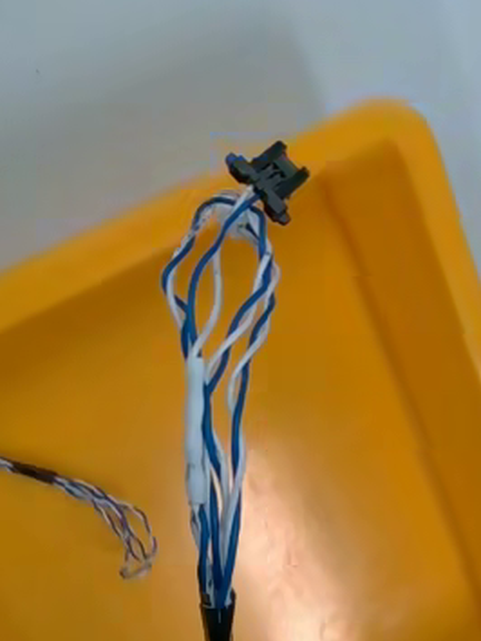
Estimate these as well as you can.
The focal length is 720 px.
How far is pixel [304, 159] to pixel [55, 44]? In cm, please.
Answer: 11.6 cm.
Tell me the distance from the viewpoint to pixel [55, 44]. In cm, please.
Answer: 29.0 cm.
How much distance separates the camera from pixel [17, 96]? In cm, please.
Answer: 28.8 cm.
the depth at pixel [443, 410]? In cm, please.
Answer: 34.6 cm.
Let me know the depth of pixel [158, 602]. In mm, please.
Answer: 338 mm.
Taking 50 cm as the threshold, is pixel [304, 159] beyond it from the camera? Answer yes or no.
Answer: No.
